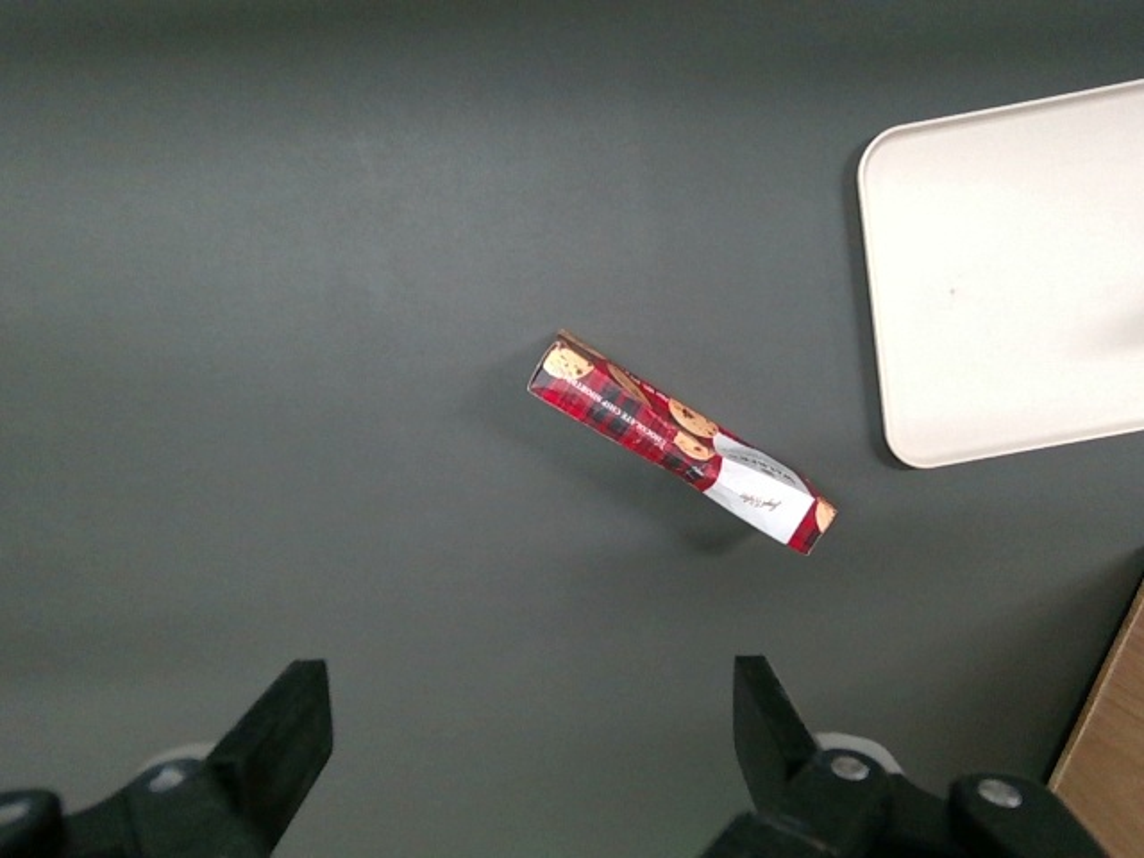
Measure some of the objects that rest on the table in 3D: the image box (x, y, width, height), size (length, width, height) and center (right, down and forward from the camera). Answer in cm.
red cookie box: [529, 331, 306, 223], [23.3, 4.6, 9.2], [8.0, 0.6, 51.9] cm

